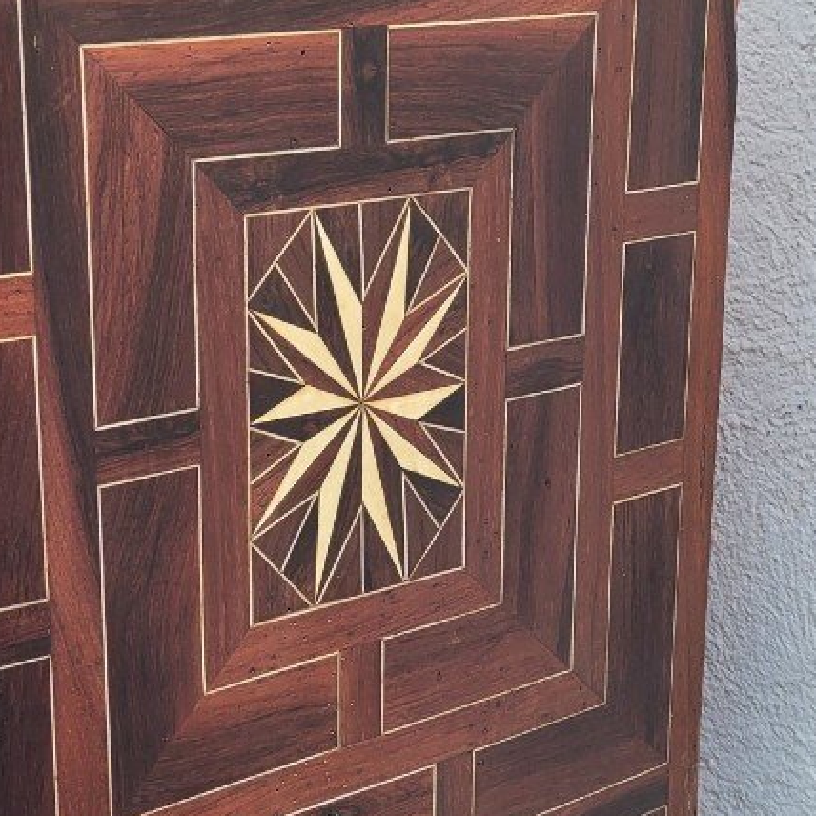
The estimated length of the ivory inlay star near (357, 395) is 122 millimeters.
